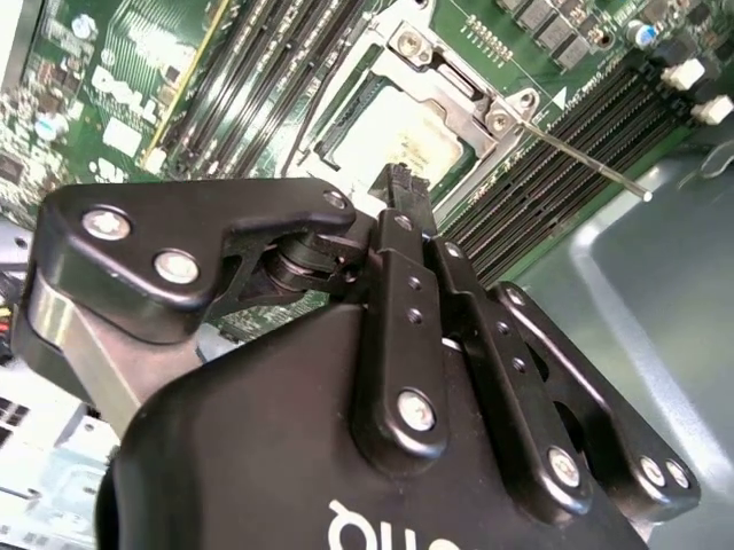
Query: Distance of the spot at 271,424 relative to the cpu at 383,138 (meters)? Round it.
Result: Straight line: 0.14m.
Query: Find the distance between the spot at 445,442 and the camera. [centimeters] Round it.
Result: Maybe 7cm.
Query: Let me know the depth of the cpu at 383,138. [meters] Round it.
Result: It's 0.18m away.
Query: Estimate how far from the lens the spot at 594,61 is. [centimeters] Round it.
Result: 17cm, roughly.
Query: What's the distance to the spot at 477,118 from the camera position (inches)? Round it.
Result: I'd say 7in.
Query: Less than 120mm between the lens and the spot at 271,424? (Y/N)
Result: Y
